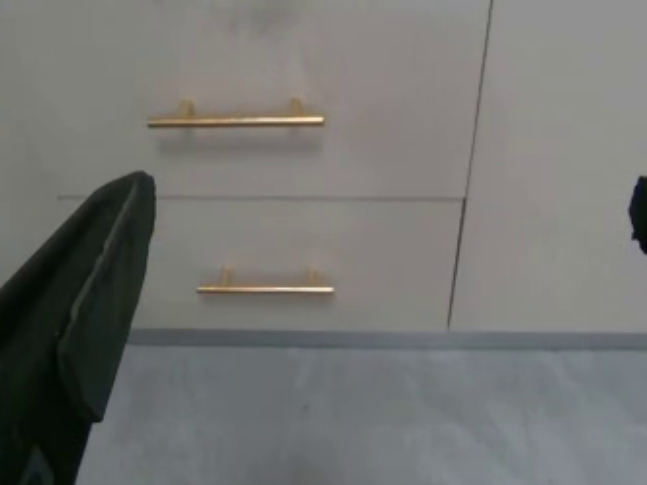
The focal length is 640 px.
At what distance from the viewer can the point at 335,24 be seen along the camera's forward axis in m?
0.50

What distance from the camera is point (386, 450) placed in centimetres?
72.1

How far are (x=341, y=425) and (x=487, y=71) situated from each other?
43.1 centimetres

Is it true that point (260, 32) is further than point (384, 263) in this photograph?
No

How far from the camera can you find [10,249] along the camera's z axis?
0.73 meters

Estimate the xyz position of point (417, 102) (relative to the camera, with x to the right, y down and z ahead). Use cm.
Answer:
(8.3, -12.3, 55.2)

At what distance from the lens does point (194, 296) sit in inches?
30.52

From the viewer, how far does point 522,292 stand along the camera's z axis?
29.26 inches

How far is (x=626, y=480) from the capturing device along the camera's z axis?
681 millimetres

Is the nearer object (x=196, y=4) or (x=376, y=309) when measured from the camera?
(x=196, y=4)

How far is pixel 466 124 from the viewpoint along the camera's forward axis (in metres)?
0.56

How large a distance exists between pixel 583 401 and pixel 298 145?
44.9cm

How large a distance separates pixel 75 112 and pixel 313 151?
21.8 centimetres

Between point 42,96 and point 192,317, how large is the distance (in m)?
0.34

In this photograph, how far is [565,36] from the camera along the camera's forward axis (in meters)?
0.50

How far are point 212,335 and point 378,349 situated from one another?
21.4 centimetres

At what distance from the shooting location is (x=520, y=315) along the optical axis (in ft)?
2.56

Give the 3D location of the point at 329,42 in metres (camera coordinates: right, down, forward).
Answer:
(0.005, -0.163, 0.512)

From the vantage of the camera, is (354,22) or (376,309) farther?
(376,309)

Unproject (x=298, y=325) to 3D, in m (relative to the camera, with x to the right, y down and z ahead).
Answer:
(-0.031, 0.104, 0.814)

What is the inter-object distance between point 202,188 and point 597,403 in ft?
1.66
